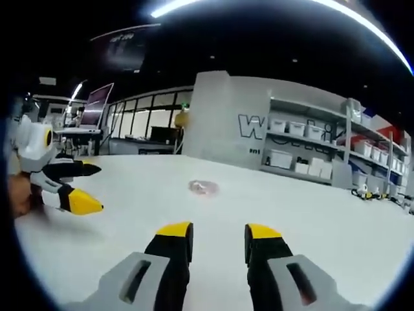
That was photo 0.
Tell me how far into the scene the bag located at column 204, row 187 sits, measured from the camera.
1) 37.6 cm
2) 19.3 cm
1
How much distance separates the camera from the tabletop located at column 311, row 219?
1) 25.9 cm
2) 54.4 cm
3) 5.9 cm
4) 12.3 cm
1
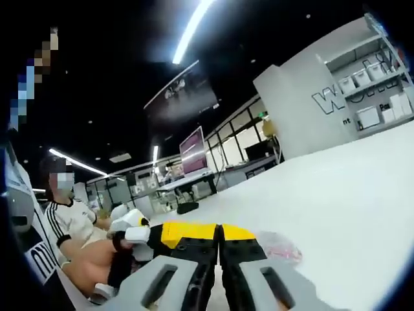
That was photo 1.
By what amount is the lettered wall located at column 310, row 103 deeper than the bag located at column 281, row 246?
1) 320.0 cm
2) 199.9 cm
2
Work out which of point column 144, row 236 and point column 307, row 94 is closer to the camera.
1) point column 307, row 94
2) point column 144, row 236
2
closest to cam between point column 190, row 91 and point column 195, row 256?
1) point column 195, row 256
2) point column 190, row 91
1
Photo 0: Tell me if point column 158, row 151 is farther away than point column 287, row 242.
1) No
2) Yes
2
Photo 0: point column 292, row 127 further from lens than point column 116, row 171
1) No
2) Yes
2
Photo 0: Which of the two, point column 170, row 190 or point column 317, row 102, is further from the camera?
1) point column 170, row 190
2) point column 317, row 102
2
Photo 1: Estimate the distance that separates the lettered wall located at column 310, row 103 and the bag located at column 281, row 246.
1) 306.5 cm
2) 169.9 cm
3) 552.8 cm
1
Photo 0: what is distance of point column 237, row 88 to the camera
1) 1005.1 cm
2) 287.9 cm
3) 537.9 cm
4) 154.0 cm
2
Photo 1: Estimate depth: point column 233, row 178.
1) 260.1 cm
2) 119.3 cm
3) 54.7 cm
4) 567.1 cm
1
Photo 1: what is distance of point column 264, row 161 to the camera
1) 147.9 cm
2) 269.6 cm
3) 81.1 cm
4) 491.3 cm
2
